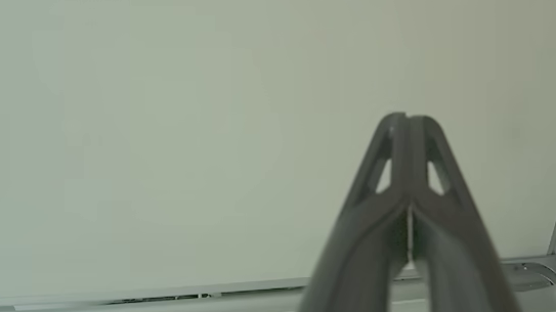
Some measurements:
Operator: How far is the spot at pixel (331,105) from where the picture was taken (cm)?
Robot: Depth: 70.7cm.
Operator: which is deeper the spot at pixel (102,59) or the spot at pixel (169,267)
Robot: The spot at pixel (169,267), I'd say.
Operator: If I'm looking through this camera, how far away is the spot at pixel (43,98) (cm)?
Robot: It's about 70.6cm away.
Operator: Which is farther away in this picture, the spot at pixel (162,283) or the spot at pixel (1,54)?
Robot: That would be the spot at pixel (162,283).
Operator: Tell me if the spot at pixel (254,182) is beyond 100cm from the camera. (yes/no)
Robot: No.
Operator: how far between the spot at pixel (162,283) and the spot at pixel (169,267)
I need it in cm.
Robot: I'd say 4.1cm.
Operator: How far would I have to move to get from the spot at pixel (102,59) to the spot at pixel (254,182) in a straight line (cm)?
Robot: That's roughly 26.9cm.
